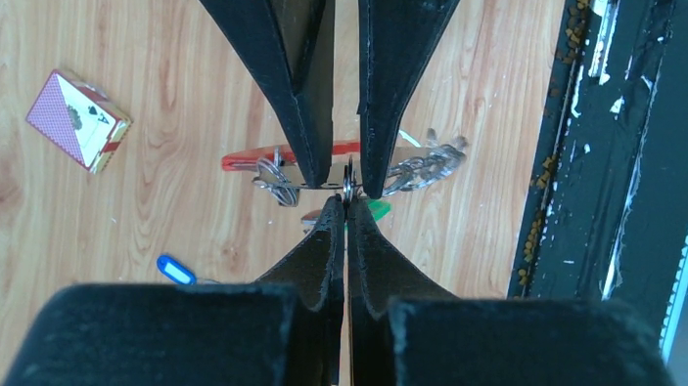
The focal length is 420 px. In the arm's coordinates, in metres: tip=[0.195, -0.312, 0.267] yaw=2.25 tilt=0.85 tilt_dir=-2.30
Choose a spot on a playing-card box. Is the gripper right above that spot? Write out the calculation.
Playing-card box: pixel (73, 114)
Where the gripper would land: (396, 159)
Gap right in the picture ≈ -0.323 m
Gap up in the picture ≈ 0.041 m
Picture right, in the arm's axes = (cos(yaw), sin(yaw)) = (cos(2.25), sin(2.25)) = (-0.628, 0.778)
Picture up, in the arm's axes = (-sin(yaw), cos(yaw)) = (-0.778, -0.628)
Move = gap right × picture right + gap up × picture up = -0.323 × (-0.628, 0.778) + 0.041 × (-0.778, -0.628) = (0.171, -0.277) m
Goal = tip + move = (0.195, -0.312) + (0.171, -0.277) = (0.366, -0.589) m
Length of the move = √(0.171² + (-0.277)²) = 0.326 m
Lined up (within 0.02 m)? 0.326 ≥ 0.02, so no
